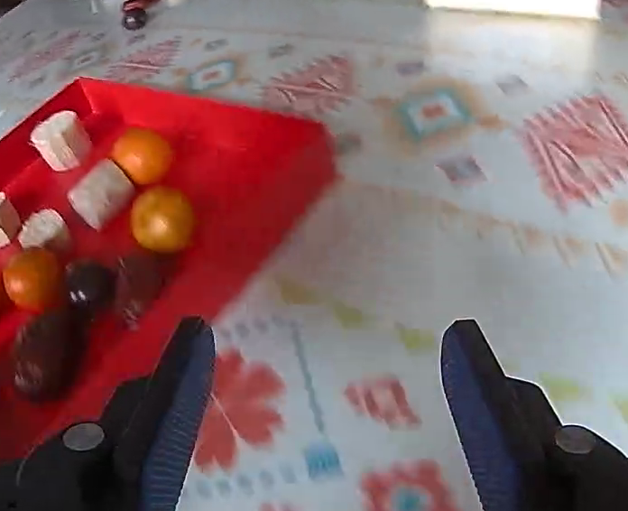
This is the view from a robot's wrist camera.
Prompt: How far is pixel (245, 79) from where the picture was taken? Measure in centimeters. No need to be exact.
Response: The depth of pixel (245, 79) is 40 cm.

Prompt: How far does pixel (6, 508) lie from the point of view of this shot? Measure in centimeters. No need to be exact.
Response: The camera is separated from pixel (6, 508) by 7 cm.

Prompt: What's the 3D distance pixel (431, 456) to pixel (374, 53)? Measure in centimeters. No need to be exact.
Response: The straight-line distance between pixel (431, 456) and pixel (374, 53) is 29 cm.

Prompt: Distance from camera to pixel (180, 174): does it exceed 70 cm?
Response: nope

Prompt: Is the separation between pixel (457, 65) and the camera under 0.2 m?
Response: nope

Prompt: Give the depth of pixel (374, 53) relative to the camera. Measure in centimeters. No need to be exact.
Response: The camera sees pixel (374, 53) at a depth of 38 cm.

